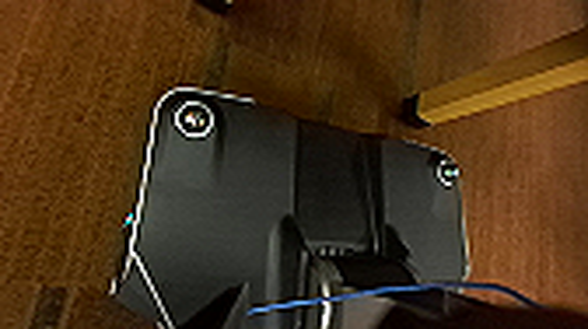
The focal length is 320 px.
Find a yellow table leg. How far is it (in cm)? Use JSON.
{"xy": [498, 82], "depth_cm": 81.2}
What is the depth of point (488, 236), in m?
1.221
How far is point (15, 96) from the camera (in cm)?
62.7
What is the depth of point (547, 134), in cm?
147.1
